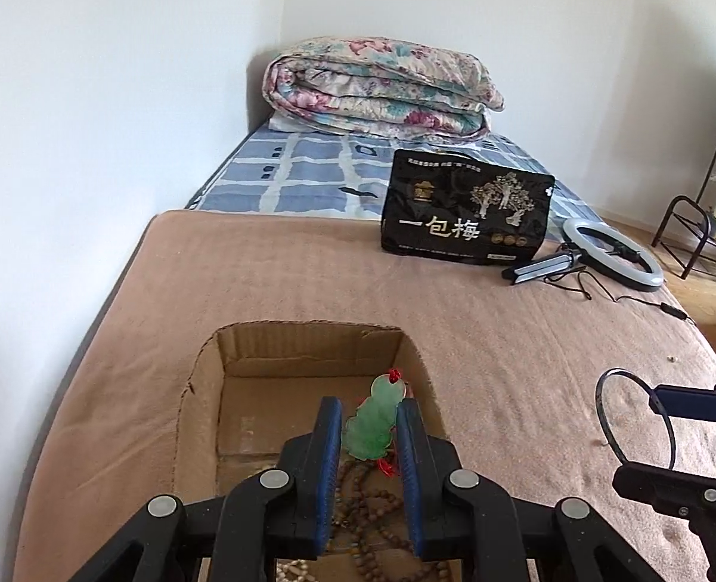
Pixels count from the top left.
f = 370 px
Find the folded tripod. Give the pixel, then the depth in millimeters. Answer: <546, 266>, 510 millimeters
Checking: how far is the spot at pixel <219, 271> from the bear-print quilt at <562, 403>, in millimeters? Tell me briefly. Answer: The camera can't see the bear-print quilt from here.
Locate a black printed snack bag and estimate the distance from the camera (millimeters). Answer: <467, 213>, 475 millimeters
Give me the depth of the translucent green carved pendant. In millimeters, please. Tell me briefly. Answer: In camera coordinates, the translucent green carved pendant has a depth of 117 millimeters.
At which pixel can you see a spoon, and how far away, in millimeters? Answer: The camera can't see the spoon from here.
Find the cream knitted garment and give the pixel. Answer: I can't answer that: there isn't a cream knitted garment in the photo.
